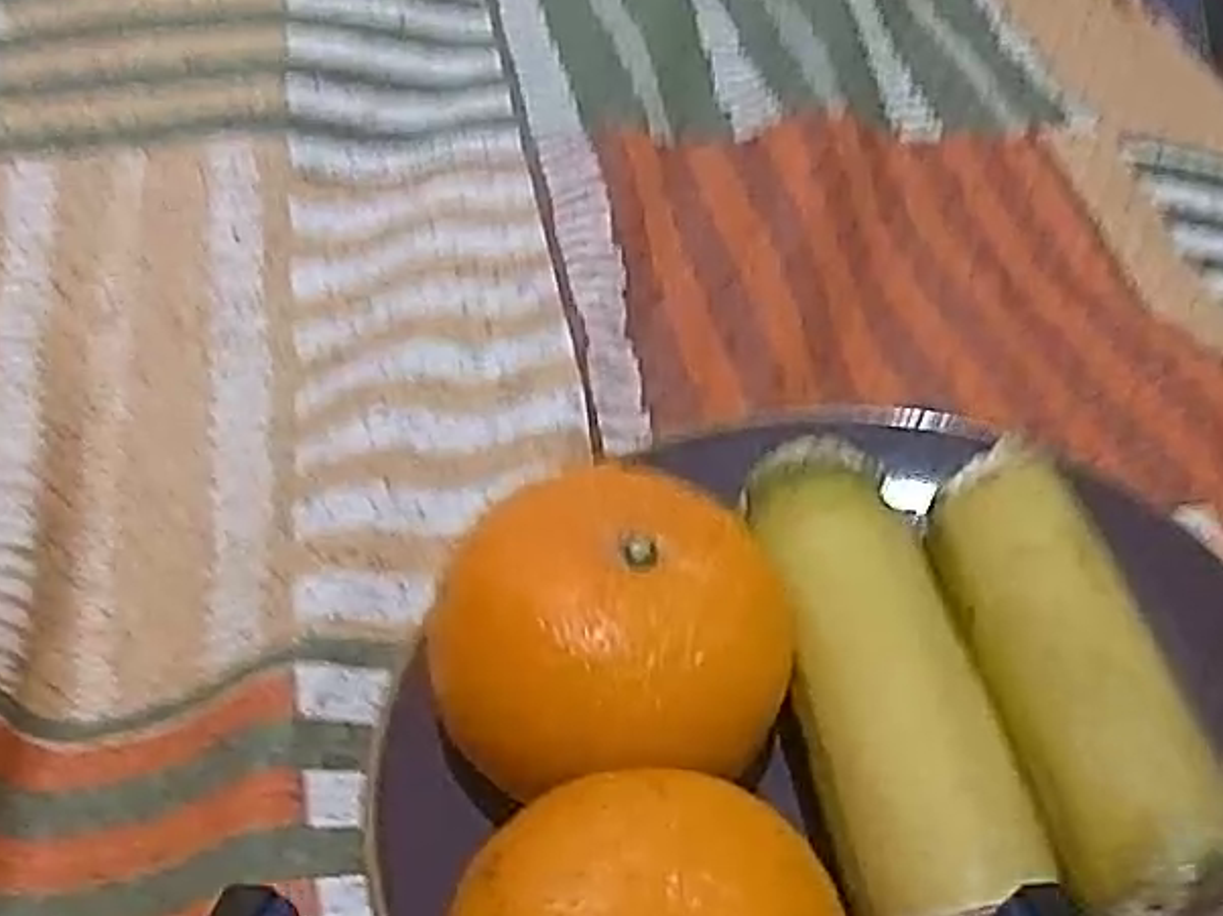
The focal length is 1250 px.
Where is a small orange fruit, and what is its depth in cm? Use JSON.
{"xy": [610, 618], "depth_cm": 20.7}
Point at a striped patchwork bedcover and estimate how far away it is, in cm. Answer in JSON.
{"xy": [23, 407], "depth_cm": 28.5}
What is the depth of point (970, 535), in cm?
24.9
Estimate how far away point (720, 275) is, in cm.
34.0
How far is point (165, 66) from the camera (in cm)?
35.6
